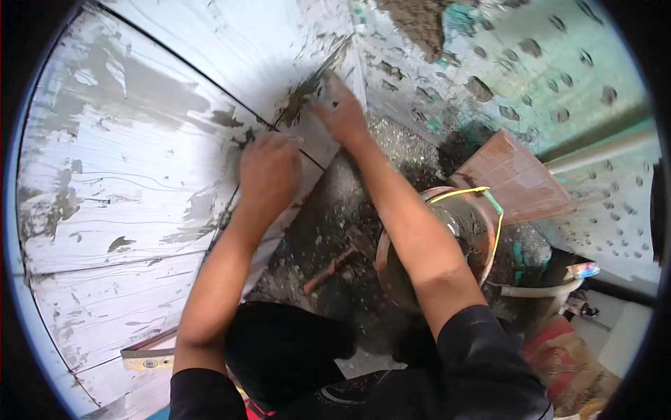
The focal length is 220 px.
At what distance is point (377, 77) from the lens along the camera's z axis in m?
0.440

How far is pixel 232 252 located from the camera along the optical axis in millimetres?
247

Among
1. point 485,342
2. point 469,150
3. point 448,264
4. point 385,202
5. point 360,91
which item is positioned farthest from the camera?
point 360,91

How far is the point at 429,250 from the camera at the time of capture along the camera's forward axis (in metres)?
0.265

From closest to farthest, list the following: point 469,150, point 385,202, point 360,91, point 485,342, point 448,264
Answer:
point 485,342
point 448,264
point 385,202
point 469,150
point 360,91

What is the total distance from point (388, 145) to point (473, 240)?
15.14 inches

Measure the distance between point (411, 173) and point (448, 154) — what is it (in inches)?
5.44

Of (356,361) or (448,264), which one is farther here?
(356,361)

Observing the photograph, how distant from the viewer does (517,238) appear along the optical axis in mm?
548

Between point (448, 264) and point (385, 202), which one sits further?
point (385, 202)

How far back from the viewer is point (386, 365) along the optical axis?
614mm

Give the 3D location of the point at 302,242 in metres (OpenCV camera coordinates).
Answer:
(-0.113, 0.095, 0.688)

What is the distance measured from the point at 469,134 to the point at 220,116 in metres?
0.501

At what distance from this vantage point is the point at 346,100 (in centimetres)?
30.8

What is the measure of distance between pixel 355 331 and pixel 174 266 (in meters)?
0.575

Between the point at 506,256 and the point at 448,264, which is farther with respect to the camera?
the point at 506,256

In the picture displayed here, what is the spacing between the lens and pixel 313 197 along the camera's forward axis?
69.0 cm

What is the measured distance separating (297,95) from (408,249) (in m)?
0.302

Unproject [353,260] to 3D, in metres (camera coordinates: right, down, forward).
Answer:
(0.050, 0.146, 0.643)

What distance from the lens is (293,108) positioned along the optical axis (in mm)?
339

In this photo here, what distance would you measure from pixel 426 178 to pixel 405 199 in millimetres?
391

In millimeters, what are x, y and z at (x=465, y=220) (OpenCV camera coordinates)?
(326, 20, 479)

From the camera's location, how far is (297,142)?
0.284 m
